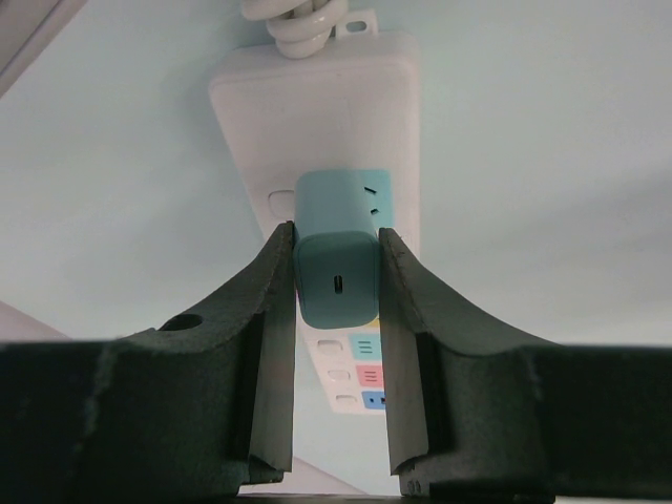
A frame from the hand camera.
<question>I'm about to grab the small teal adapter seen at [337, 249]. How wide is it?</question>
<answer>2.5 centimetres</answer>
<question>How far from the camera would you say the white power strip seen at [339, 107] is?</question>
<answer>14.9 centimetres</answer>
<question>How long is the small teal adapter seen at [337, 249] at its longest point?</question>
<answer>6.0 centimetres</answer>
